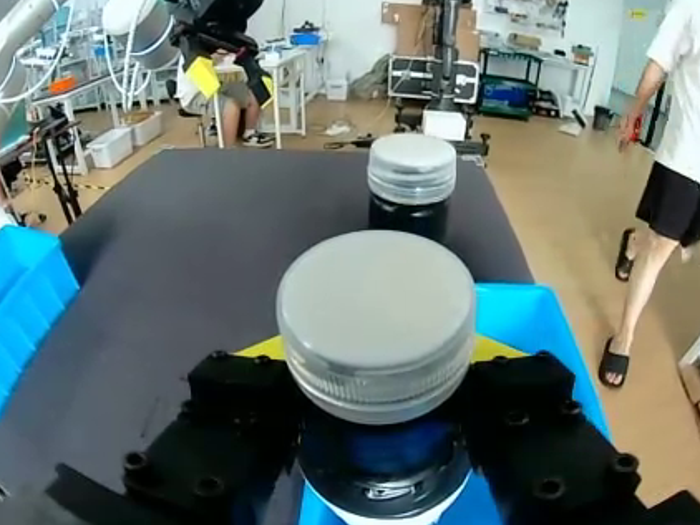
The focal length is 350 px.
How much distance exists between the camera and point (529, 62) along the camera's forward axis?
10.201 ft

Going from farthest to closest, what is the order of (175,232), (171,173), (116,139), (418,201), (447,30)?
(116,139) > (447,30) > (171,173) > (175,232) > (418,201)

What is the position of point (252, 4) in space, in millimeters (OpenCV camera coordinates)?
(-130, -302, 328)

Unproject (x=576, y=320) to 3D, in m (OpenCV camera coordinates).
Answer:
(0.916, 0.280, 1.226)

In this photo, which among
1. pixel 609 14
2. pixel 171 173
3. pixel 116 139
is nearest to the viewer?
pixel 171 173

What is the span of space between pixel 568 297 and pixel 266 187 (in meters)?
1.371

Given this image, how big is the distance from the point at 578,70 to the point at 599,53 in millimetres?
453

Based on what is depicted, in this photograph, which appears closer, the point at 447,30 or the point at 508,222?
the point at 508,222

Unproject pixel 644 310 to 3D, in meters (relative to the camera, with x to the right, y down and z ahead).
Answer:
(1.312, 0.292, 1.179)

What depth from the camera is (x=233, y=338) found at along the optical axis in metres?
0.317

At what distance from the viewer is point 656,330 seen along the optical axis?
3.541 feet

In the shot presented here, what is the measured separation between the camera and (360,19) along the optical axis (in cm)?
329.2

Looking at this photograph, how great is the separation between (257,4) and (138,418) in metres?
0.457

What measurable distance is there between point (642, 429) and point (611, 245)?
113.9cm

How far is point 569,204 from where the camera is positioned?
188.7cm

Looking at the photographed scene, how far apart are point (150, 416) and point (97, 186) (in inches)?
105.74

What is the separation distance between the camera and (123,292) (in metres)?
0.351

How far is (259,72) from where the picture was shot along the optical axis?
381mm

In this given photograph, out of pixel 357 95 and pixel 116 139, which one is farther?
pixel 357 95

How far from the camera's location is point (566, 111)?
332.2 centimetres

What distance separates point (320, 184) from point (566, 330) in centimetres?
42.4

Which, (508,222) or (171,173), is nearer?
(508,222)

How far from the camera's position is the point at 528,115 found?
317.0 centimetres
